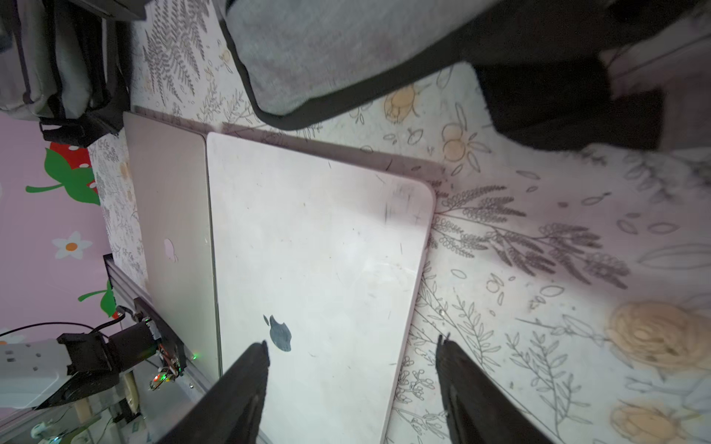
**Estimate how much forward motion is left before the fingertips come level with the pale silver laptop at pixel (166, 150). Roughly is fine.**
Still 22 cm.

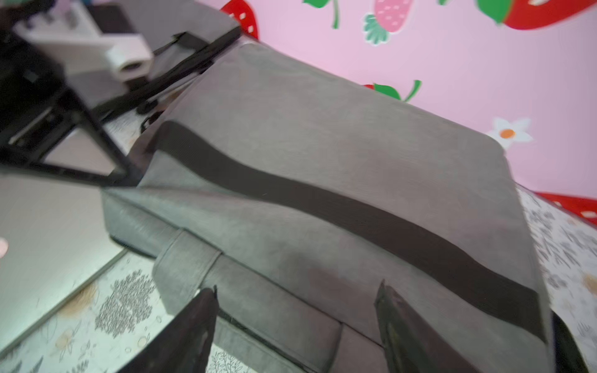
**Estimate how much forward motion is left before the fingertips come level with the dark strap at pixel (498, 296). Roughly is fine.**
Still 6 cm.

